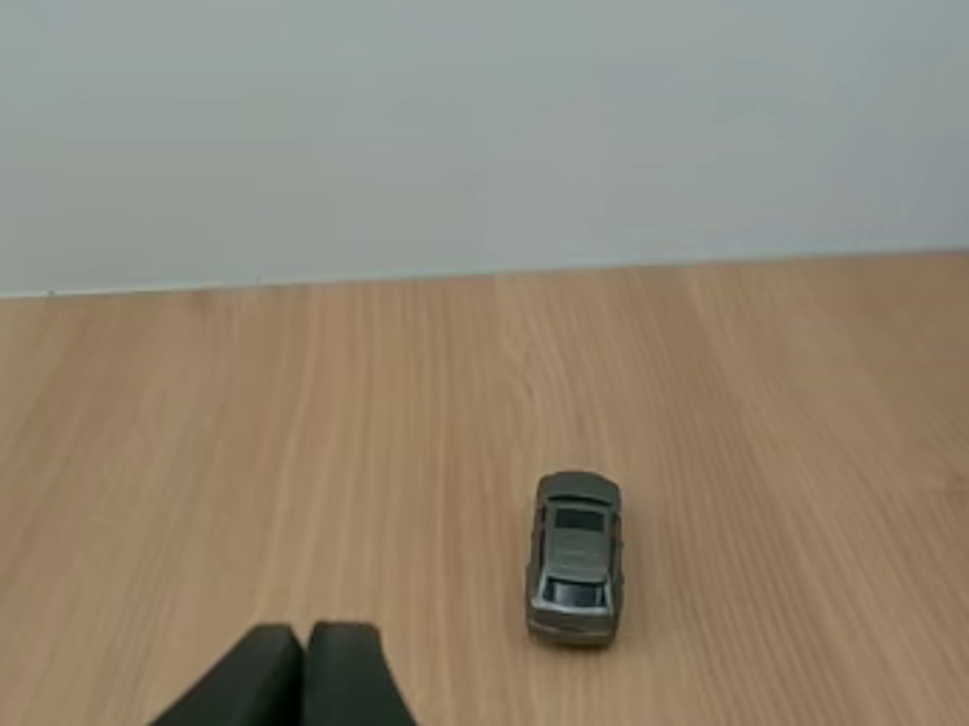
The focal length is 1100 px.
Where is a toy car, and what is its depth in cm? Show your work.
Location: (574, 569)
Edges: (532, 559), (620, 559)
Size in the image = 620 - 532 = 88 px
Actual size ~ 2.4 cm
Depth = focal length * actual size / size in the image = 1100 * 2.4 / 88 = 30.0 cm
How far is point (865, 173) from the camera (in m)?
0.46
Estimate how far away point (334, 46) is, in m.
0.44
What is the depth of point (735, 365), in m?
0.41
